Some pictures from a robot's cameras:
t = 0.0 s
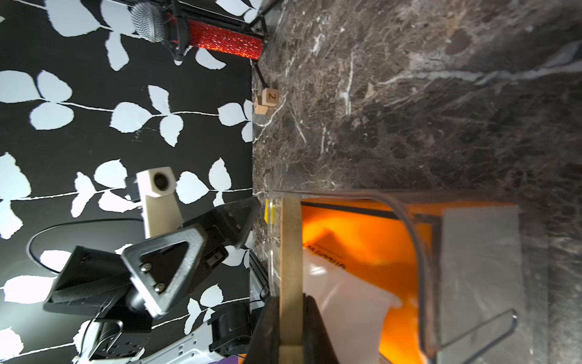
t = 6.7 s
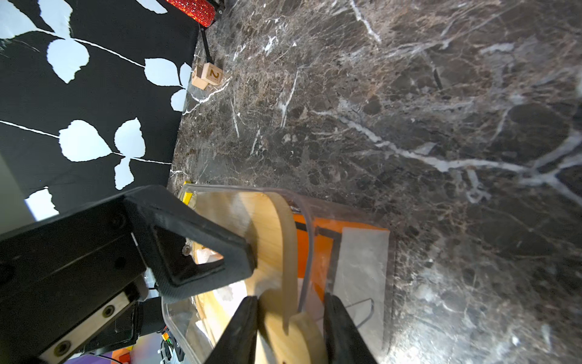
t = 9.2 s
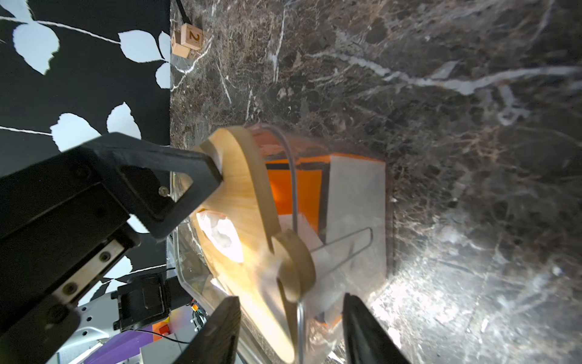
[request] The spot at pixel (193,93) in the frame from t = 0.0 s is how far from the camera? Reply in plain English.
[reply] Depth: 0.653 metres.
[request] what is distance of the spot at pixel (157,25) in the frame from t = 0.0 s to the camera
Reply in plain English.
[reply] Its depth is about 0.337 metres.
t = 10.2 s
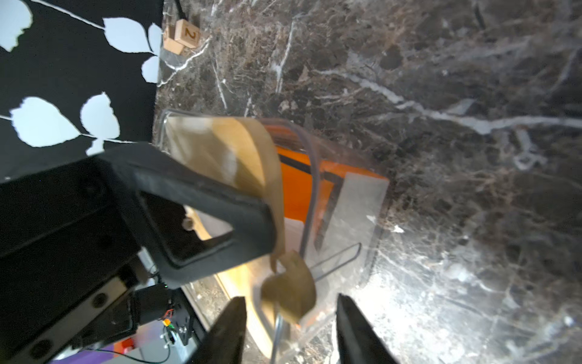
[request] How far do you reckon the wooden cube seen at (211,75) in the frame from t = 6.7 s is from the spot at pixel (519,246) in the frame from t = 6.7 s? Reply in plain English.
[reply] Estimated: 0.489 metres.
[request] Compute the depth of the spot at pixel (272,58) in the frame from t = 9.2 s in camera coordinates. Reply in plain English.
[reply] It's 0.247 metres away.
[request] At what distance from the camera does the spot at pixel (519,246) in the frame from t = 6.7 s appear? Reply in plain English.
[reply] 0.114 metres, roughly.
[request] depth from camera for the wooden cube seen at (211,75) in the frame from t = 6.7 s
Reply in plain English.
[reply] Roughly 0.422 metres from the viewpoint.
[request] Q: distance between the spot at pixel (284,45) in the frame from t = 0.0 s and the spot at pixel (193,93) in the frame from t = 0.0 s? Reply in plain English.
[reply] I'd say 0.367 metres.
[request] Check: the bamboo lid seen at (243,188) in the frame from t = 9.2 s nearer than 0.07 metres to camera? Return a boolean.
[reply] false
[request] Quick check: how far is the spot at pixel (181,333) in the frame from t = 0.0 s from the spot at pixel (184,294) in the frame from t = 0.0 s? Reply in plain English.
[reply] My estimate is 0.672 metres.
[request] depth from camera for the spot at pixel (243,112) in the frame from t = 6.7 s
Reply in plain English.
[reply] 0.349 metres, roughly.
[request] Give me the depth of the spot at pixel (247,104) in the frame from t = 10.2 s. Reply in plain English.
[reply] 0.273 metres.
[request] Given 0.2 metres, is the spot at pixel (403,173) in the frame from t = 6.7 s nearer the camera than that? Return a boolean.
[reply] true
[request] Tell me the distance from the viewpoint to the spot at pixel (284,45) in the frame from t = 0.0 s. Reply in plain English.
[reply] 0.436 metres or so.
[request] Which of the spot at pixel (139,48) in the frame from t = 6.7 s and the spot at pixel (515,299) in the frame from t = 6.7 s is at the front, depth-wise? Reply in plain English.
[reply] The spot at pixel (515,299) in the frame from t = 6.7 s is nearer.
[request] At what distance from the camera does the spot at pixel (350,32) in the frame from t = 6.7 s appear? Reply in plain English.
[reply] Its depth is about 0.214 metres.
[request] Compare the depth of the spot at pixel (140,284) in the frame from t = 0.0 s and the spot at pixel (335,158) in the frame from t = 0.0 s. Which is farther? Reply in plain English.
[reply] Probably the spot at pixel (335,158) in the frame from t = 0.0 s.
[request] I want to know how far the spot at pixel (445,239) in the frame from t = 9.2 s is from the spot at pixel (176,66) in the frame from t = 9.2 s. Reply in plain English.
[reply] Roughly 0.628 metres.
